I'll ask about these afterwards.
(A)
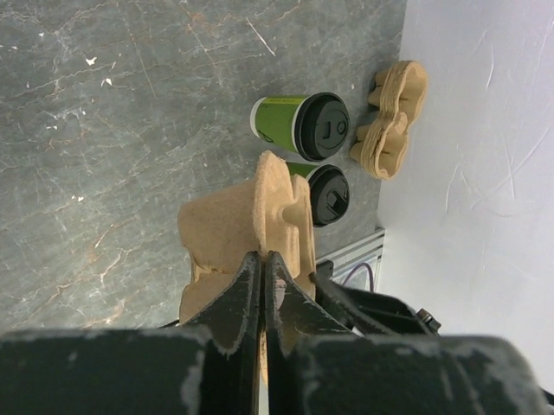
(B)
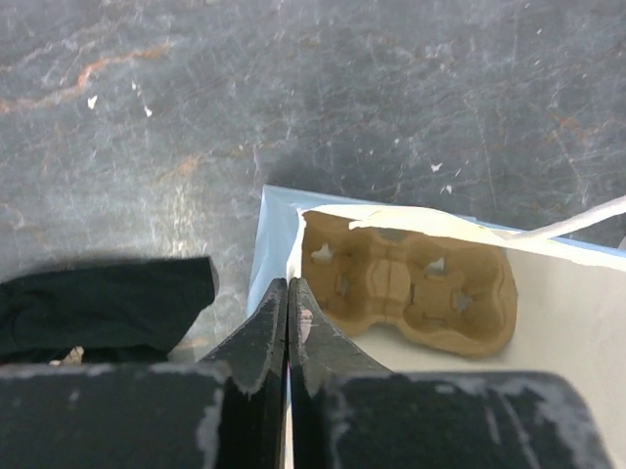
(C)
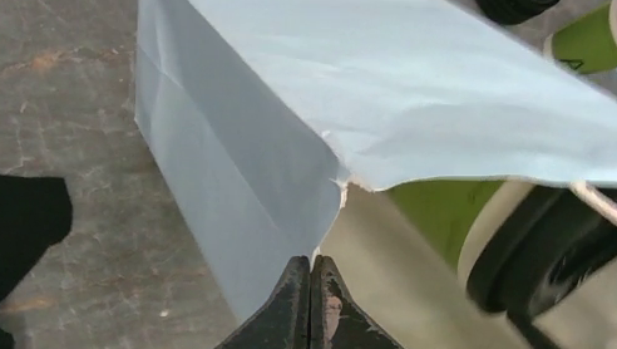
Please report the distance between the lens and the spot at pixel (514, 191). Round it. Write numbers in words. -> Twenty-one centimetres.
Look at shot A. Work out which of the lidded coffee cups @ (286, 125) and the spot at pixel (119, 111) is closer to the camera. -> The spot at pixel (119, 111).
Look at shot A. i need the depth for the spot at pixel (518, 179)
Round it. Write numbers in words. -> Sixty-nine centimetres.
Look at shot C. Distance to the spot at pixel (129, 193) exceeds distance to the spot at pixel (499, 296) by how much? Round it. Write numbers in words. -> Eighteen centimetres.
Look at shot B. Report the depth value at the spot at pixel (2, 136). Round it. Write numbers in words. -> Thirty-five centimetres.
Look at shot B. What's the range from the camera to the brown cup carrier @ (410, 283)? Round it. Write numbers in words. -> Thirty-seven centimetres.
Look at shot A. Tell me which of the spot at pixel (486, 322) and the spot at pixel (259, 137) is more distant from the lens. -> The spot at pixel (486, 322).
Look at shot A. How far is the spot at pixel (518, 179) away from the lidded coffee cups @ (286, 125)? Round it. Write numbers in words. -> Forty-nine centimetres.
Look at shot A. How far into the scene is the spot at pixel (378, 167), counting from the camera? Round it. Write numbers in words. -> Seventy-two centimetres.
